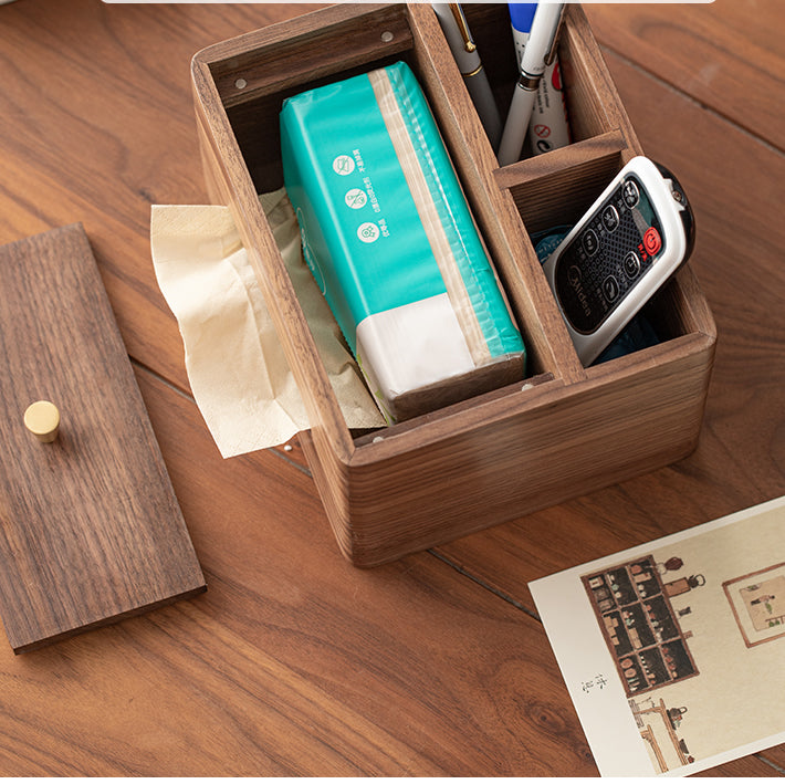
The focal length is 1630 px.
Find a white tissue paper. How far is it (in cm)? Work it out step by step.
Position in the image: (246, 327)
Endpoints: (184, 206), (299, 429)
Size in the image = sqrt((299 - 184)^2 + (429 - 206)^2) = 251 px
Actual size: about 12.2 cm
Depth = focal length * actual size / size in the image = 1630 * 12.2 / 251 = 79.2 cm
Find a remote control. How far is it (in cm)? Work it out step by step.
Position in the image: (620, 253)
Endpoints: (572, 337), (667, 169)
Size in the image = sqrt((667 - 572)^2 + (337 - 169)^2) = 193 px
Actual size: about 8.6 cm
Depth = focal length * actual size / size in the image = 1630 * 8.6 / 193 = 72.6 cm
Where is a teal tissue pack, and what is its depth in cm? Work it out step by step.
Position in the image: (397, 241)
Endpoints: (334, 85), (457, 397)
Size in the image = sqrt((457 - 334)^2 + (397 - 85)^2) = 335 px
Actual size: about 15.4 cm
Depth = focal length * actual size / size in the image = 1630 * 15.4 / 335 = 74.9 cm
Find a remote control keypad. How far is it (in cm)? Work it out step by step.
Position in the image: (608, 257)
Endpoints: (571, 324), (645, 189)
Size in the image = sqrt((645 - 571)^2 + (324 - 189)^2) = 154 px
Actual size: about 6.9 cm
Depth = focal length * actual size / size in the image = 1630 * 6.9 / 154 = 73.0 cm
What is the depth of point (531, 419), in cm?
72.0
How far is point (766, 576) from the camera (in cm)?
82.7
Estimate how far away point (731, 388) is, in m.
0.855
